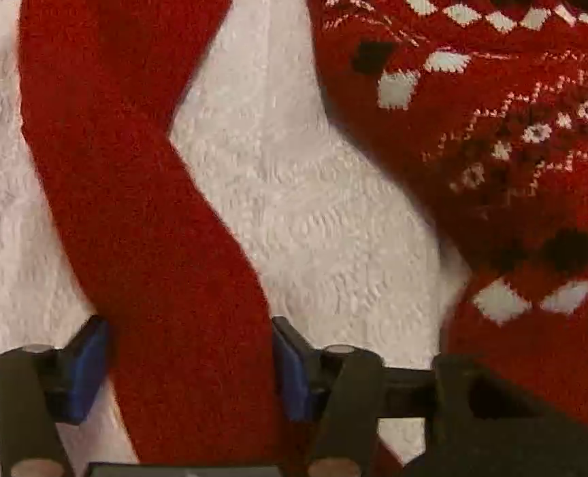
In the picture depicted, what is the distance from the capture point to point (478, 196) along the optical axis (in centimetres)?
16.9

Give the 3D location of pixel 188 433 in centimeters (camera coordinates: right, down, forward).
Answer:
(-2.7, 5.4, 13.3)

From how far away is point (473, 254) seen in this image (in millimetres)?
175

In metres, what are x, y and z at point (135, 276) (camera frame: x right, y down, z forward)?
(-0.044, 0.011, 0.139)

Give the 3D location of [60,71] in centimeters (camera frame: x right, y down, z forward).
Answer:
(-7.6, -5.6, 15.1)

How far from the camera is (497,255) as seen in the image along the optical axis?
17.1 centimetres

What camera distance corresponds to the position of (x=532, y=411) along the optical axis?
8.1 cm

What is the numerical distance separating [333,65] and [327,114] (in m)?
0.02

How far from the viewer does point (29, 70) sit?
0.495 feet

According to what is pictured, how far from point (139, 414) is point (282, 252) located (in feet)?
0.21

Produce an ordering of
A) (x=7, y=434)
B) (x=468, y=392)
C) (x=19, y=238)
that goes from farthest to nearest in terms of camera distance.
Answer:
(x=19, y=238)
(x=468, y=392)
(x=7, y=434)

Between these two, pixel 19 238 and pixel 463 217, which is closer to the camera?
pixel 19 238

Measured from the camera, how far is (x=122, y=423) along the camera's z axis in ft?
0.44

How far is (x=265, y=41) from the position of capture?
0.18 metres

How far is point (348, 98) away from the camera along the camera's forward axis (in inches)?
6.95

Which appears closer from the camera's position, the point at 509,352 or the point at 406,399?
the point at 406,399

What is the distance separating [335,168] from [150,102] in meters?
0.07

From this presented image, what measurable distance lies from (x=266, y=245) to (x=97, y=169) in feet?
0.19

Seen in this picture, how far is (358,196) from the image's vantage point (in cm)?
17.0

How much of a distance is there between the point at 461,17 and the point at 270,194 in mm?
120

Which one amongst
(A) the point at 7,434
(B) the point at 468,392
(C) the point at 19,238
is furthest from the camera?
(C) the point at 19,238

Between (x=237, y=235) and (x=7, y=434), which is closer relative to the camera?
(x=7, y=434)
